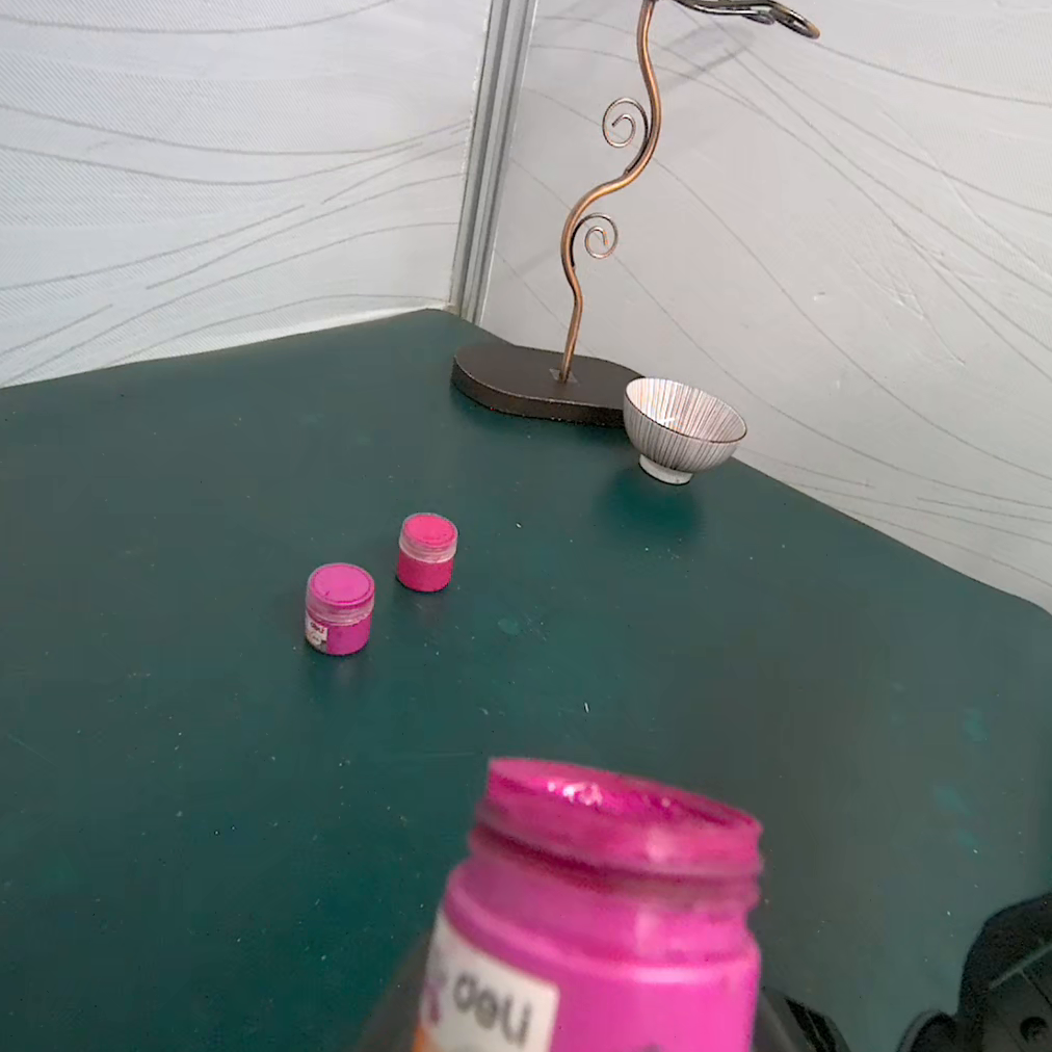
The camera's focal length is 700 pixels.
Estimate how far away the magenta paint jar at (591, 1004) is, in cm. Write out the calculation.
Real span ≈ 3.0 cm
Opposite edges: (426, 979), (750, 1030)
Span in the image = sqrt((750 - 426)^2 + (1030 - 979)^2) = 328 px
Distance from the camera = focal length * real span / span in the image = 700 * 3.0 / 328 = 6.4 cm
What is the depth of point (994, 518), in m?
0.66
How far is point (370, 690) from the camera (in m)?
0.35
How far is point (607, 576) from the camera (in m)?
0.49
